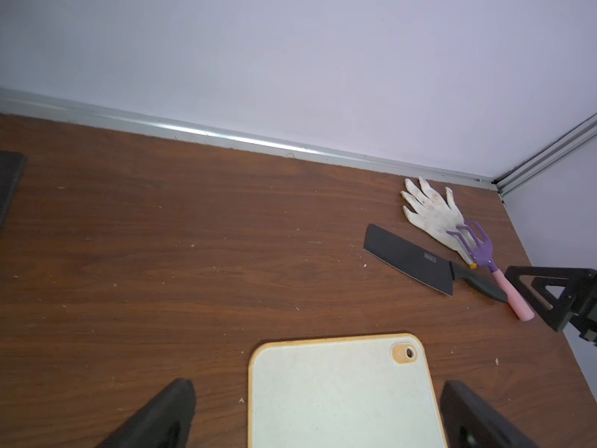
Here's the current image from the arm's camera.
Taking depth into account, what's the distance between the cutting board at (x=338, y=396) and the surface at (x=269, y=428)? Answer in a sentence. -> The real-world distance between the cutting board at (x=338, y=396) and the surface at (x=269, y=428) is approximately 8.8 centimeters.
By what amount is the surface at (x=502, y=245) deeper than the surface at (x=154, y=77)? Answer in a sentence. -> With the surface at (x=154, y=77) set to zero depth, the surface at (x=502, y=245) sits at 14.4 centimeters.
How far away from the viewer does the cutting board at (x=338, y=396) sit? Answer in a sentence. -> Along the camera's viewing axis, the cutting board at (x=338, y=396) is 29.6 centimeters out.
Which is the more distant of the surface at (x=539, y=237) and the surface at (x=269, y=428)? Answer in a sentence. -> In this photo, of the surface at (x=539, y=237) and the surface at (x=269, y=428), the more distant one is the surface at (x=539, y=237).
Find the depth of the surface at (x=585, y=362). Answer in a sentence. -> Looking through the camera, the surface at (x=585, y=362) is about 46.5 centimeters away.
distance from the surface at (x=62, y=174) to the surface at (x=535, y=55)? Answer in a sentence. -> The 3D distance between the surface at (x=62, y=174) and the surface at (x=535, y=55) comes to 71.8 centimeters.
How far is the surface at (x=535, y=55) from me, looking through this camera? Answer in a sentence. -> Relative to the camera, the surface at (x=535, y=55) sits at a depth of 39.9 centimeters.
